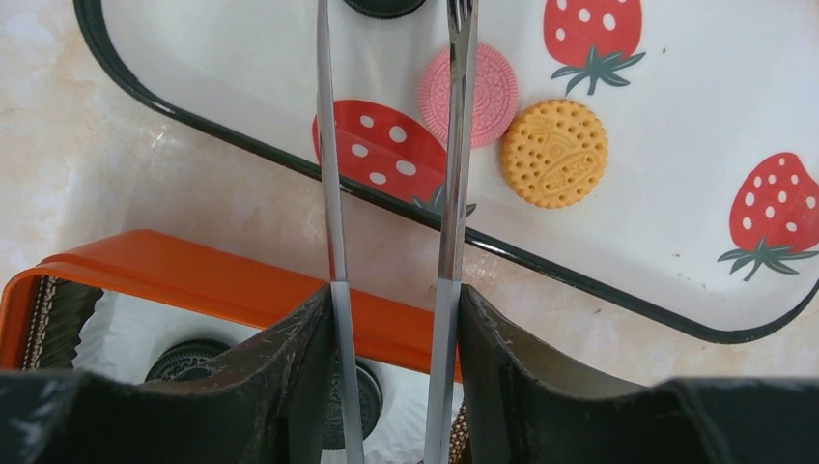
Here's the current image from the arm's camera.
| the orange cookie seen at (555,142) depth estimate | 18.6 centimeters. |
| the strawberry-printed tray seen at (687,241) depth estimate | 20.9 centimeters. |
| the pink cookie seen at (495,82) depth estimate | 18.5 centimeters. |
